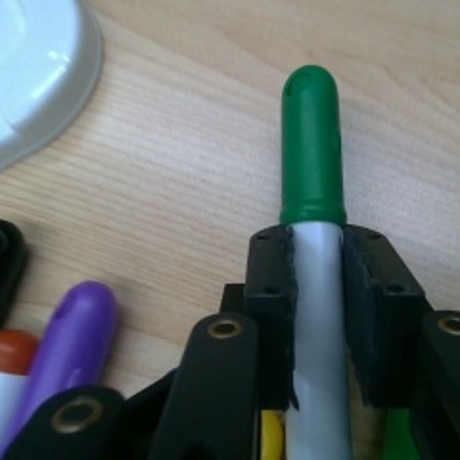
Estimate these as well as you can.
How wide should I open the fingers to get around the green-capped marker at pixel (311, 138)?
14 mm.
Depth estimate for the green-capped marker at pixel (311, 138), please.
98 mm.
